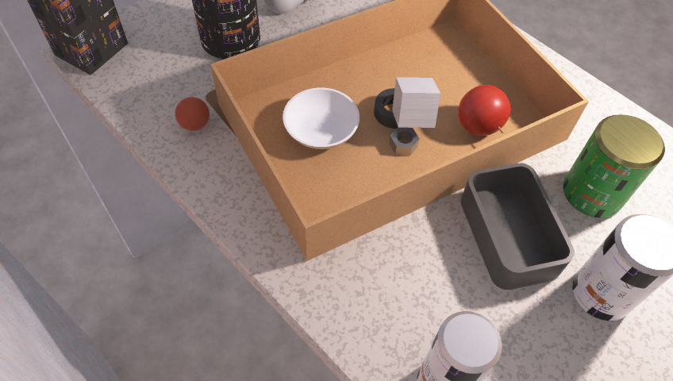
Give me the range from the camera to the surface at column 316, row 44. Round it. Spell it out.
eighty centimetres

I need the depth offset of the block at column 416, row 102 relative to the can at column 625, row 267, please. Round it. Spell it out.
fifteen centimetres

Estimate the distance from the camera to the bowl at column 321, row 117. Round it. Spell it out.
seventy-eight centimetres

